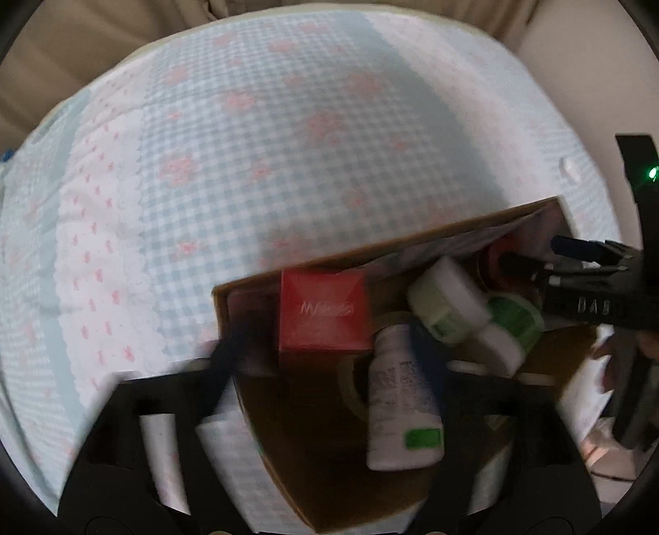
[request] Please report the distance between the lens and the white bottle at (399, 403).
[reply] 0.121 meters.
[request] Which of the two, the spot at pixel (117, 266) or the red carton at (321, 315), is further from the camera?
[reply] The spot at pixel (117, 266).
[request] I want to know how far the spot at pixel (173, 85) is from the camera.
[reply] 0.245 meters.
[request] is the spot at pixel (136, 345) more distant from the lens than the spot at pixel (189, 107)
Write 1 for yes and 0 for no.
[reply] 0
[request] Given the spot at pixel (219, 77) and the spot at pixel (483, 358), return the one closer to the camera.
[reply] The spot at pixel (483, 358).
